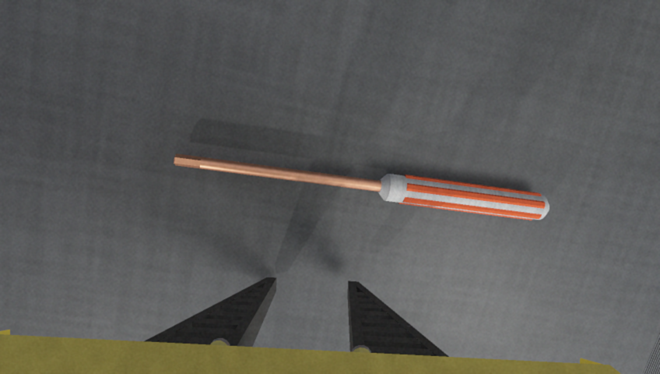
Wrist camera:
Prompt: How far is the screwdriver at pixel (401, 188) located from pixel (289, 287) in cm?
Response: Approximately 6.8 cm

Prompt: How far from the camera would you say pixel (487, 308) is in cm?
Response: Approximately 18.7 cm

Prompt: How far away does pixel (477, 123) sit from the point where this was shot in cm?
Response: Approximately 16.6 cm

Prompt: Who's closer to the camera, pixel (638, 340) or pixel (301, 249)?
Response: Pixel (301, 249)

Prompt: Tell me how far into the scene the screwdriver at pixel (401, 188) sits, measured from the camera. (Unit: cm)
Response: Approximately 15.6 cm

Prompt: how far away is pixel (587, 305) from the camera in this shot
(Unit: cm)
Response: Approximately 19.4 cm

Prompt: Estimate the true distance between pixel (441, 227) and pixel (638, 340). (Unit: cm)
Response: Approximately 13.5 cm

